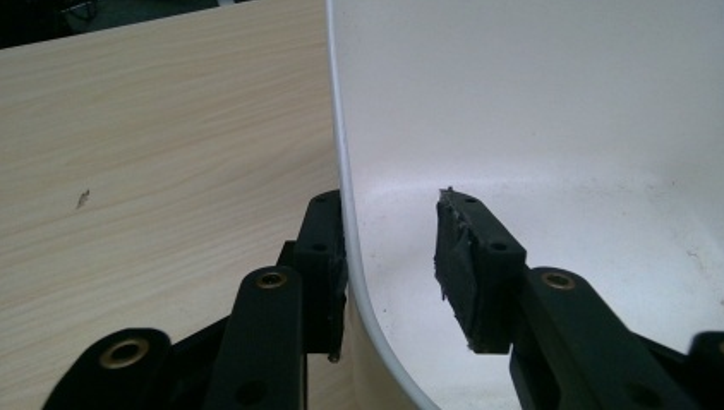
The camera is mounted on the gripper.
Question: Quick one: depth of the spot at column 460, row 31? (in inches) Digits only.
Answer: 8.0

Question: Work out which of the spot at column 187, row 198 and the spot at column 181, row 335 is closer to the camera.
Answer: spot at column 181, row 335

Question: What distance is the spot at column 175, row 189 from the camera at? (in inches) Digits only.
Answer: 10.2

